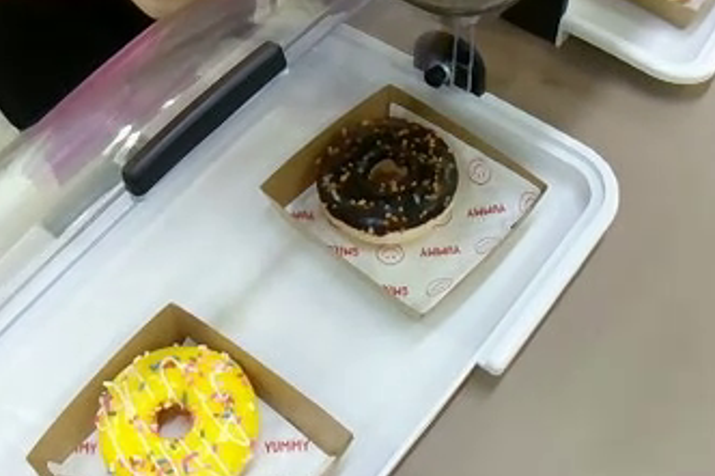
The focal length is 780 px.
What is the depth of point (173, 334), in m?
0.467
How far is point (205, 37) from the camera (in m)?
0.350
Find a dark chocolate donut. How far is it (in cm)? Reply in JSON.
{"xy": [386, 171], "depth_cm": 50.6}
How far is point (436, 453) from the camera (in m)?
0.446
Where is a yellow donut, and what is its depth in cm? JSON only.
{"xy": [199, 384], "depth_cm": 43.3}
